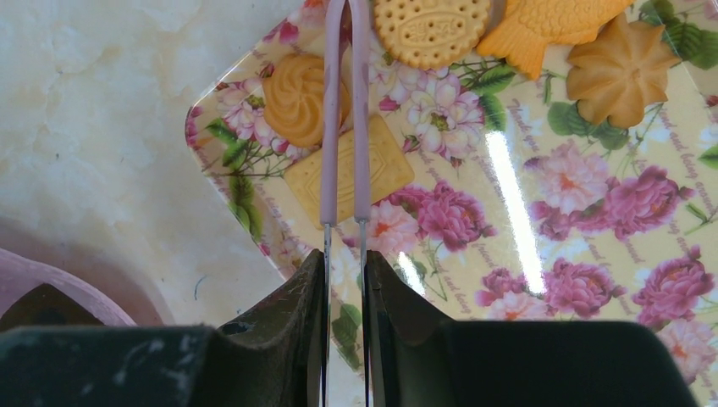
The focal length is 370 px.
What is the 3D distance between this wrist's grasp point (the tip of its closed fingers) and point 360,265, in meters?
0.047

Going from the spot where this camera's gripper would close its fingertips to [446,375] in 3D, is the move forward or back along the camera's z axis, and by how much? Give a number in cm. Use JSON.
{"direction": "back", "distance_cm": 11.6}

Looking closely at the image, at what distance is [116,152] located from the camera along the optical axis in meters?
0.202

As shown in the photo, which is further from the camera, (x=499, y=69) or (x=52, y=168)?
(x=52, y=168)

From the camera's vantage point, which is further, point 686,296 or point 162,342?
point 686,296

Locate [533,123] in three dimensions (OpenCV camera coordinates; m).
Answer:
(0.080, -0.038, 0.166)

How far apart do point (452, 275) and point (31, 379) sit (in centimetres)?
17.6

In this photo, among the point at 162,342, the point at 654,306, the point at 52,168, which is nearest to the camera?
the point at 162,342

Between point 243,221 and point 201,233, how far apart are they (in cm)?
2.8

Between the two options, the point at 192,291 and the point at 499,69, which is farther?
the point at 192,291

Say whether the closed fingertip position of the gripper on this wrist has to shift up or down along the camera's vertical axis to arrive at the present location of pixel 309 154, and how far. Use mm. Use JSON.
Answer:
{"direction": "up", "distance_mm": 46}

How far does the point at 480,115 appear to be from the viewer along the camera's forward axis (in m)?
0.168

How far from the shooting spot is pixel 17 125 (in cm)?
20.5

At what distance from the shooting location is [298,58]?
0.175 meters

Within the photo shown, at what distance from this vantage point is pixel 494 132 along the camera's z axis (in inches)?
6.66

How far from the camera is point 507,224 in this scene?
178mm

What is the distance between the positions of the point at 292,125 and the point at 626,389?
170 mm

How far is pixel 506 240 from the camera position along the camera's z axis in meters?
0.180

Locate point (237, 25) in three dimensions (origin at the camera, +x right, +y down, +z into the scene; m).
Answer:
(-0.059, -0.087, 0.177)

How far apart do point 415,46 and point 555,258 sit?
0.121 meters

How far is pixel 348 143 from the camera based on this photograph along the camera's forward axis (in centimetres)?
17.7

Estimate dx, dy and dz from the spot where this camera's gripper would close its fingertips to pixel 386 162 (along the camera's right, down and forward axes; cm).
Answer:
(1.7, -4.1, 2.7)

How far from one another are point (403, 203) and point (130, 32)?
16.3 centimetres

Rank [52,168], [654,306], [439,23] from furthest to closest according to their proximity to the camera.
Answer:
[52,168] → [654,306] → [439,23]

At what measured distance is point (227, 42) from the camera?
0.589ft

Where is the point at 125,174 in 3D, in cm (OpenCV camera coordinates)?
(-13.1, -1.8, 20.4)

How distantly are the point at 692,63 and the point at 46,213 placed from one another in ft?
1.119
